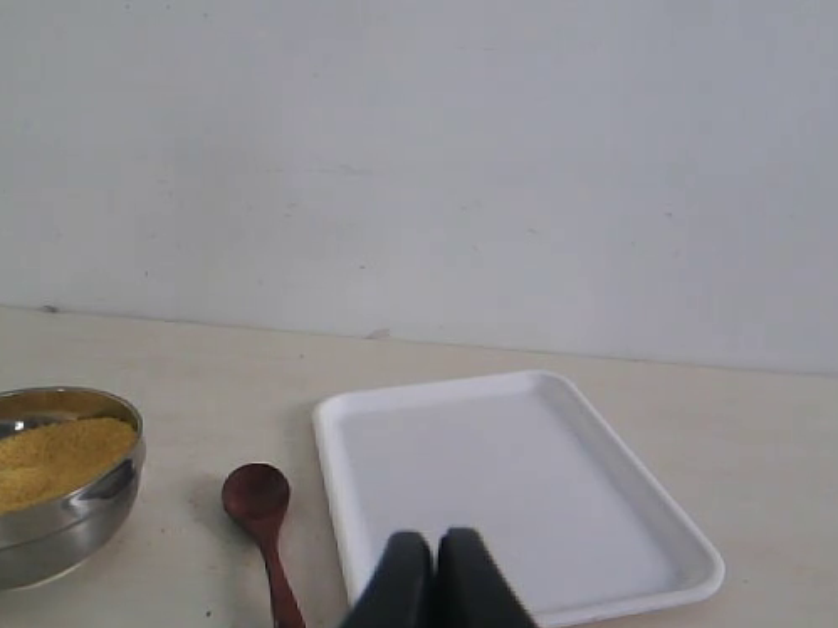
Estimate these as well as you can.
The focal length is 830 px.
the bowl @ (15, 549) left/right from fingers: left by 7.9 in
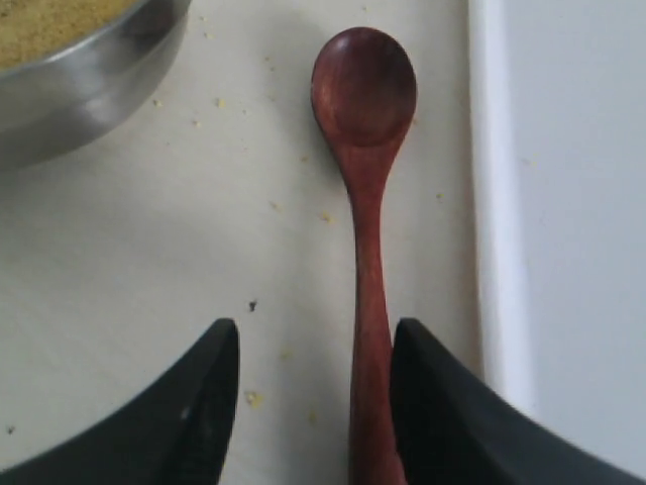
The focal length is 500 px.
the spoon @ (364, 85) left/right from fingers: right by 0.7 in
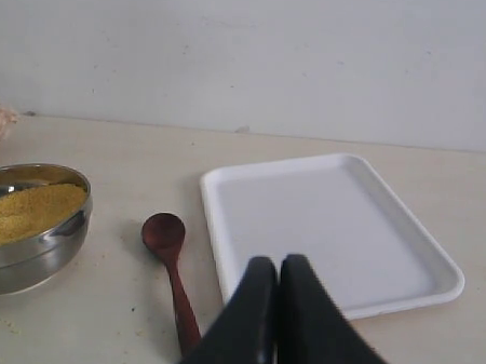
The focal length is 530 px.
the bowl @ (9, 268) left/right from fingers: left by 7.9 in
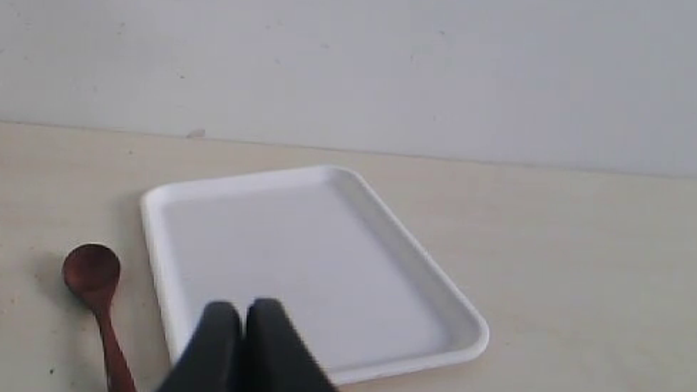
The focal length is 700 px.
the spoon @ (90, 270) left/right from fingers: left by 4.2 in
